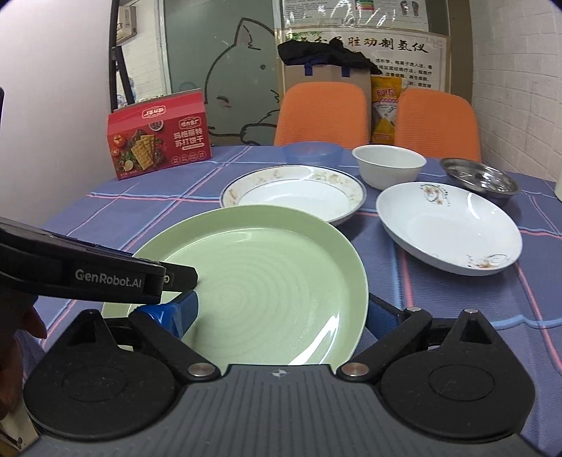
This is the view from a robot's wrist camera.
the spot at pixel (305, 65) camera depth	1.070 m
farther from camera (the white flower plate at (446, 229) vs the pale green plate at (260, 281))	the white flower plate
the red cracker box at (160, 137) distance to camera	0.495 m
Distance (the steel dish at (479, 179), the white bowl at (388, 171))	0.181 m
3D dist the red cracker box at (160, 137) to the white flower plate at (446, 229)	0.544 m
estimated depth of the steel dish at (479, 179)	0.333 m
